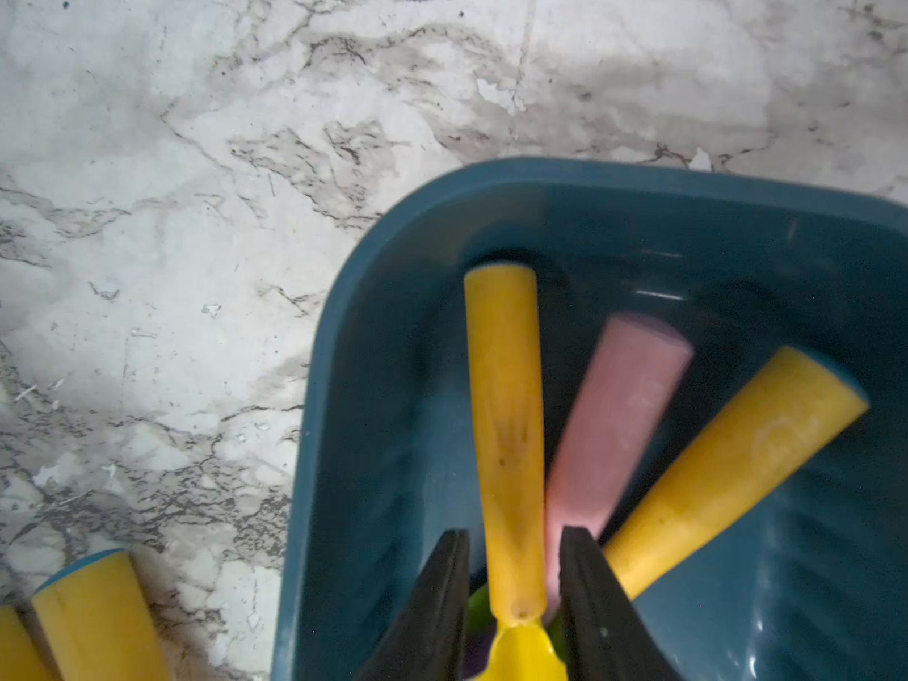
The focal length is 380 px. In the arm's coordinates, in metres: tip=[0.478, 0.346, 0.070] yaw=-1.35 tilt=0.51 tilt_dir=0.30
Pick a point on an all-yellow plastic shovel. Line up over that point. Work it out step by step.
All-yellow plastic shovel: pixel (504, 412)
Where the gripper would land: (509, 517)
Error right in the picture ≈ -0.001 m
Error up in the picture ≈ 0.030 m
Picture right, in the arm's axes = (cos(yaw), sin(yaw)) = (cos(-1.35), sin(-1.35)) = (0.219, -0.976)
Picture up, in the arm's axes = (-sin(yaw), cos(yaw)) = (0.976, 0.219)
Move = error right * picture right + error up * picture up = -0.001 * (0.219, -0.976) + 0.030 * (0.976, 0.219) = (0.029, 0.008) m
Target = tip + move = (0.478, 0.346) + (0.029, 0.008) = (0.507, 0.354) m
Distance to move = sqrt(0.029^2 + 0.008^2) = 0.030 m
Lined up before the move (within 0.02 m)? 0.030 >= 0.02, so no
